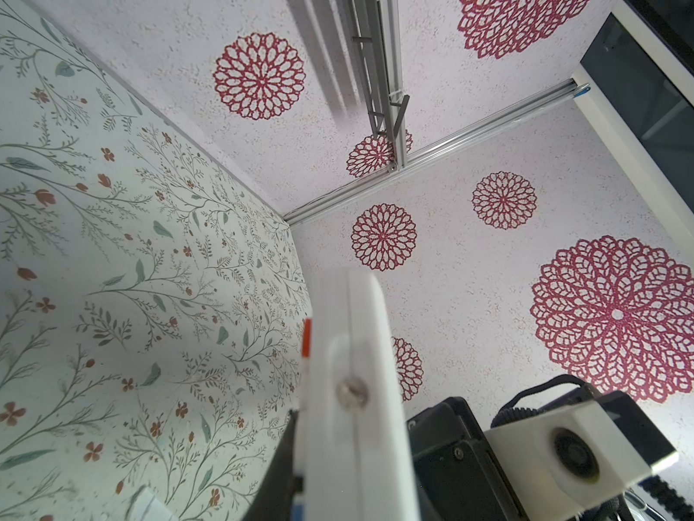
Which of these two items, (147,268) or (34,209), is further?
(147,268)

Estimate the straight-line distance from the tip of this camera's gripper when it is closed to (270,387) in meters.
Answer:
0.452

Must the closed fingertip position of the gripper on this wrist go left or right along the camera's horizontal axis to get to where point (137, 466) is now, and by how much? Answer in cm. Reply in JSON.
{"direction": "left", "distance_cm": 18.1}

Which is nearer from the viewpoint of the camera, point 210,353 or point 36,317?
point 36,317

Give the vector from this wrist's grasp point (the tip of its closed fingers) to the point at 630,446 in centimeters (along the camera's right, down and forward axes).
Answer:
(12.7, 2.6, 3.6)

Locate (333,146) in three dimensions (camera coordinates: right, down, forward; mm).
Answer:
(-39, -284, 775)

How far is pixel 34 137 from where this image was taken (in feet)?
0.877

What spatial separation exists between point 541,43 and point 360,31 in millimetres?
545

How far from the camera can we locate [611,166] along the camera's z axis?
0.777 metres

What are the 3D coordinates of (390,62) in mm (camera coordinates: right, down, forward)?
(84, -362, 568)

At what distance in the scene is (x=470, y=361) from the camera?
79.6 cm

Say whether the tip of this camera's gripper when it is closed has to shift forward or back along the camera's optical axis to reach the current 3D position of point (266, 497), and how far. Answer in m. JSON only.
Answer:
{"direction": "back", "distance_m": 0.032}

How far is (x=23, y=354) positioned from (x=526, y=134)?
107.5 centimetres

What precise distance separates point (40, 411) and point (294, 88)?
1.911 ft

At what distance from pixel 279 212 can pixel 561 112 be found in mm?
885

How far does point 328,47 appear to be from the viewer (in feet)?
1.748

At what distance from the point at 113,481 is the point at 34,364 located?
0.349ft

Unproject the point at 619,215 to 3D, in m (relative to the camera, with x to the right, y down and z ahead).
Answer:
(0.689, -0.107, 0.750)

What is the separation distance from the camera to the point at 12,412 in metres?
0.190

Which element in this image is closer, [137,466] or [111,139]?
[137,466]

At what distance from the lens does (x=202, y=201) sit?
506 millimetres

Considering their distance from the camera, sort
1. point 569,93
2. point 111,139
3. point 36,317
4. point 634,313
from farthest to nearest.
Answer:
point 569,93, point 634,313, point 111,139, point 36,317

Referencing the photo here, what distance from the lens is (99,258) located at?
0.943ft

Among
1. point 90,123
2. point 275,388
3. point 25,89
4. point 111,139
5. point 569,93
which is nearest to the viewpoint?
point 25,89

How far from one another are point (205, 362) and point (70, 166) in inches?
9.87

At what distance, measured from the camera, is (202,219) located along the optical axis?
1.594 feet

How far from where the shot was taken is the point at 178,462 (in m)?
0.291
